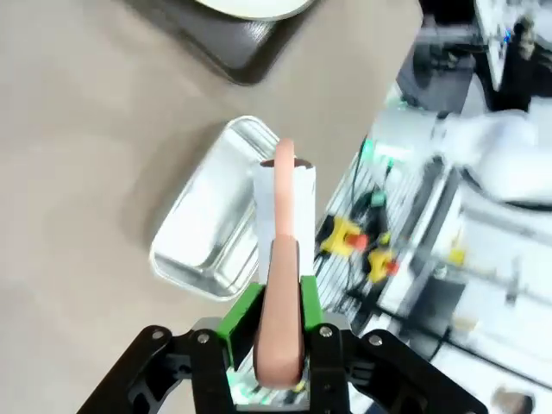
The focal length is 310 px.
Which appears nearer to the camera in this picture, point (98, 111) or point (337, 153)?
point (98, 111)

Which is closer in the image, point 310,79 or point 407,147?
point 310,79

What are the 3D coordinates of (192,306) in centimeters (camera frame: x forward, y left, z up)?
(38.2, 10.7, -12.2)

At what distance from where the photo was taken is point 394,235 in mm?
963

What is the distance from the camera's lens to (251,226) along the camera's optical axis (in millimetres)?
380

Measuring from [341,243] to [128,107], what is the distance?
1.779 feet

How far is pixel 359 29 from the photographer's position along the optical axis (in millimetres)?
436

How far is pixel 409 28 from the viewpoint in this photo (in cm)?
52.0

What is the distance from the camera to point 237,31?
314 millimetres

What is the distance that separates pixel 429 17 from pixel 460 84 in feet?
2.981

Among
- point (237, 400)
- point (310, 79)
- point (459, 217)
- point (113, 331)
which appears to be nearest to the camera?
point (113, 331)

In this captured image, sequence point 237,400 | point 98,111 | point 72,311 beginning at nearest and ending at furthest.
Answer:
1. point 98,111
2. point 72,311
3. point 237,400

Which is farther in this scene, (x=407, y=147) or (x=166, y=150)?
(x=407, y=147)

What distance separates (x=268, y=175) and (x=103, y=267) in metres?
0.219

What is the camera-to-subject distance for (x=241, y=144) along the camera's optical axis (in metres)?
0.358

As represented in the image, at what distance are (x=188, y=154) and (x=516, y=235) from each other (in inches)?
67.39

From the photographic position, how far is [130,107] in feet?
0.898

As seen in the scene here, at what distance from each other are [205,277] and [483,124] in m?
0.636

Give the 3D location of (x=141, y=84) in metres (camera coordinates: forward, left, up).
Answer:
(0.273, 0.133, 0.126)

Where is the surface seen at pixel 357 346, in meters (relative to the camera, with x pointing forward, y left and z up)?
(0.104, -0.030, -0.049)

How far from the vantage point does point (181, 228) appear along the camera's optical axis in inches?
13.54

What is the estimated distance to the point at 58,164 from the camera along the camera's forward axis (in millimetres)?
243

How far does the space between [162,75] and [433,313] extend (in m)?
1.167
